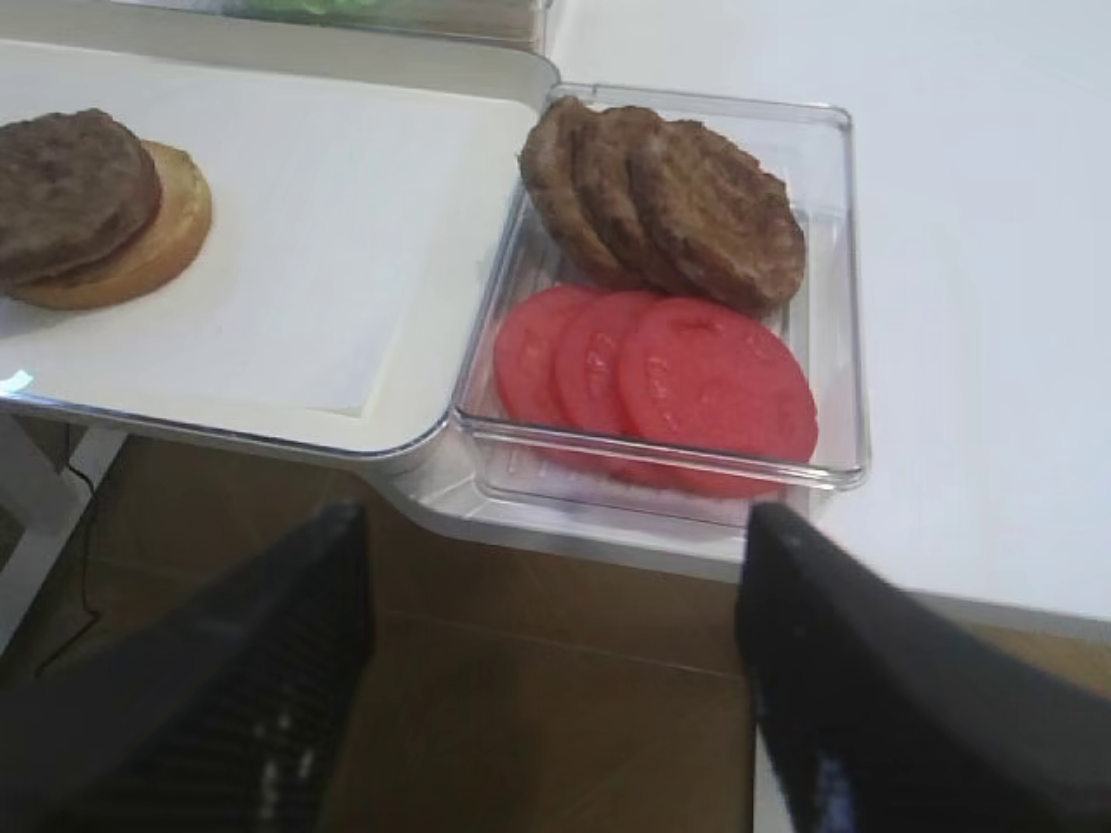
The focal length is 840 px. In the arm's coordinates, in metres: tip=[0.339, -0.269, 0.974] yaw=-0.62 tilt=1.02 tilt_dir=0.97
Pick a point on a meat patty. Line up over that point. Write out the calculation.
Meat patty: pixel (78, 177)
Spot straight below the gripper: (570, 796)
Offset right in the picture ~ -0.199 m
Offset up in the picture ~ 0.225 m
Picture right, in the arm's axes = (cos(yaw), sin(yaw)) = (cos(-0.62), sin(-0.62)) = (0.814, -0.581)
Picture up, in the arm's axes = (-sin(yaw), cos(yaw)) = (0.581, 0.814)
Move = offset right * picture right + offset up * picture up = -0.199 * (0.814, -0.581) + 0.225 * (0.581, 0.814) = (-0.031, 0.299) m
Goal = tip + move = (0.339, -0.269) + (-0.031, 0.299) = (0.308, 0.030) m
Distance to move = sqrt((-0.031)**2 + 0.299**2) = 0.301 m
Lined up before moving (within 0.02 m)? 0.301 >= 0.02, so no
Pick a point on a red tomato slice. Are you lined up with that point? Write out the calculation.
Red tomato slice: pixel (707, 380)
Spot straight below the gripper: (570, 796)
Offset right in the picture ~ 0.051 m
Offset up in the picture ~ 0.133 m
Picture right, in the arm's axes = (cos(yaw), sin(yaw)) = (cos(-0.62), sin(-0.62)) = (0.814, -0.581)
Picture up, in the arm's axes = (-sin(yaw), cos(yaw)) = (0.581, 0.814)
Move = offset right * picture right + offset up * picture up = 0.051 * (0.814, -0.581) + 0.133 * (0.581, 0.814) = (0.119, 0.079) m
Goal = tip + move = (0.339, -0.269) + (0.119, 0.079) = (0.458, -0.190) m
Distance to move = sqrt(0.119**2 + 0.079**2) = 0.143 m
Lined up (within 0.02 m)? 0.143 >= 0.02, so no
